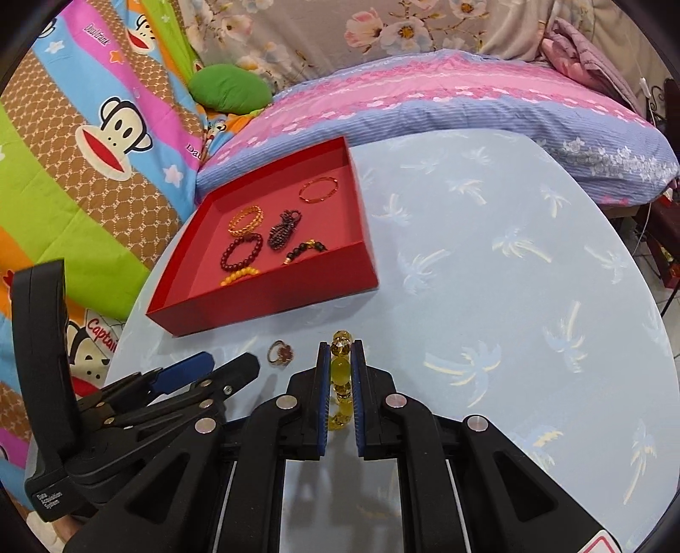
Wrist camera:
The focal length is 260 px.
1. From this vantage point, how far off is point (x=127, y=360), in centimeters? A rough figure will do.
27 centimeters
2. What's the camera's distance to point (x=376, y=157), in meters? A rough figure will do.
0.35 meters
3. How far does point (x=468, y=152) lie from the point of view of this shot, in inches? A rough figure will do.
11 inches
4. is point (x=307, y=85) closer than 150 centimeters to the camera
yes
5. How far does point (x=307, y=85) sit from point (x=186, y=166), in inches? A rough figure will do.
28 inches
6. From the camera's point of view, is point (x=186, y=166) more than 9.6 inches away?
yes
